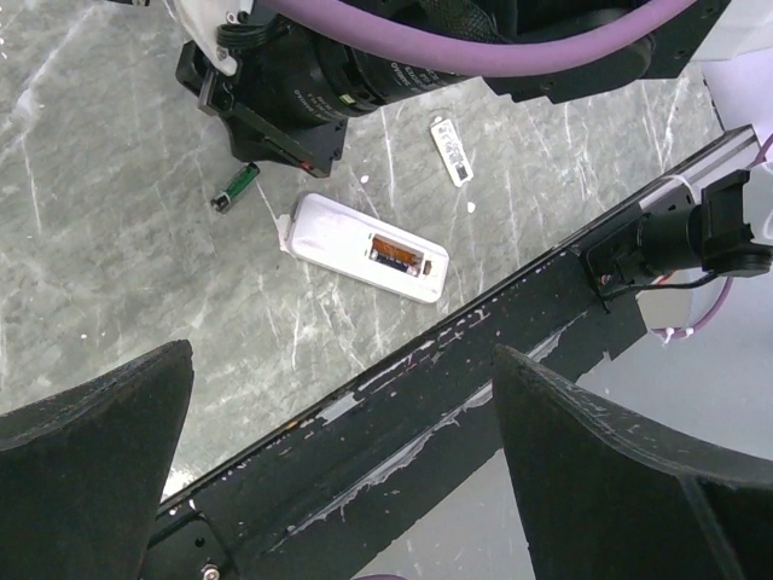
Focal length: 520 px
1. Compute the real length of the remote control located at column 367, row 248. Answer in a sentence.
I'd put the remote control located at column 367, row 248 at 13.1 cm.
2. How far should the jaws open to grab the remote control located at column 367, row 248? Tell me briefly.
It's about 4.9 cm across.
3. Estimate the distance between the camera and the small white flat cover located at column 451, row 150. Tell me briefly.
Roughly 45.6 cm.
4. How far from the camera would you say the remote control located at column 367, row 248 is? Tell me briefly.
Roughly 39.3 cm.
